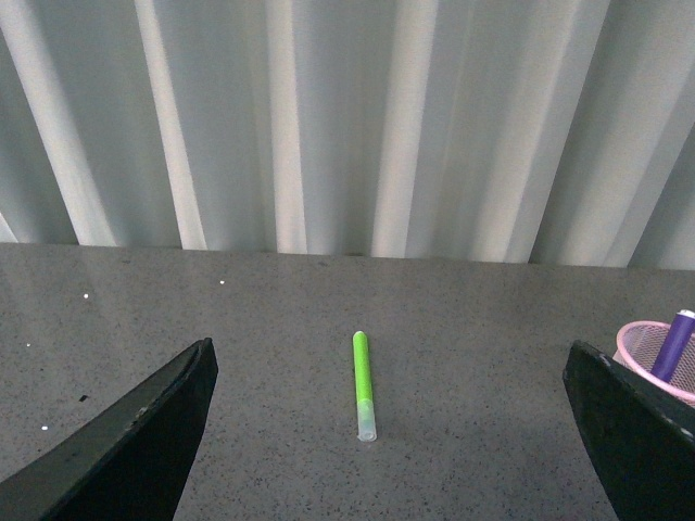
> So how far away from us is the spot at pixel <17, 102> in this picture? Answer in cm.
approx. 57.6 cm
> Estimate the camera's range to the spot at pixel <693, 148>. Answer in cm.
approx. 58.9 cm
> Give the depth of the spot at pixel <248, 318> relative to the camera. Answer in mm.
approx. 531 mm
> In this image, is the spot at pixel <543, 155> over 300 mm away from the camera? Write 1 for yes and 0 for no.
1
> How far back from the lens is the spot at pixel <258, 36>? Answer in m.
approx. 0.522 m
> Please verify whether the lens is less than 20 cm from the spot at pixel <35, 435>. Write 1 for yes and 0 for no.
0
